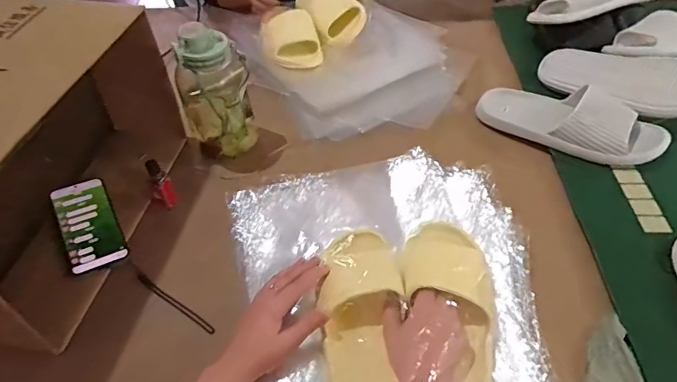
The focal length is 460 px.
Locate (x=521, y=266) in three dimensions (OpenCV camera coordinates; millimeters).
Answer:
(240, 98, 608)

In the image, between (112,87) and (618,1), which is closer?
(112,87)

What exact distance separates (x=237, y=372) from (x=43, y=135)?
1.655 ft

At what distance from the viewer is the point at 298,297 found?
1.812 feet

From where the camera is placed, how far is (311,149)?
79.6cm

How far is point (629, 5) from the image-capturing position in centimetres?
87.5

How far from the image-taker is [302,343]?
0.542 metres

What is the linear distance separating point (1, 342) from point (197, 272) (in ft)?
0.796

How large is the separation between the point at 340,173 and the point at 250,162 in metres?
0.197

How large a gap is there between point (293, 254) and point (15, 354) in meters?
0.346

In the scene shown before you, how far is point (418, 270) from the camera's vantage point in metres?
0.573

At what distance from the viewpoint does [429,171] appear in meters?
0.671

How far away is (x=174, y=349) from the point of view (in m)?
0.570

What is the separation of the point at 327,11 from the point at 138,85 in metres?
0.399

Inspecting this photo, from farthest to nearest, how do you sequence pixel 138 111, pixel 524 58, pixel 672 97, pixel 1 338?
pixel 524 58, pixel 138 111, pixel 672 97, pixel 1 338

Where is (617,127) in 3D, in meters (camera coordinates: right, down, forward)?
(0.428, -0.097, 0.712)

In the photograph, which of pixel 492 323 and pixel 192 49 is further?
pixel 192 49

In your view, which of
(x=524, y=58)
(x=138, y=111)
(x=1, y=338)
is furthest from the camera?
(x=524, y=58)

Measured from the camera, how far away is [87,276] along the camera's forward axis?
0.612m

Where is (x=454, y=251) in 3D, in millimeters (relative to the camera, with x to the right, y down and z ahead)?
(148, 76, 590)

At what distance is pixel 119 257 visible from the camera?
0.642 m

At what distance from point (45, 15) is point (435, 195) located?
58.9cm

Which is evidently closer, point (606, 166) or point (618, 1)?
point (606, 166)
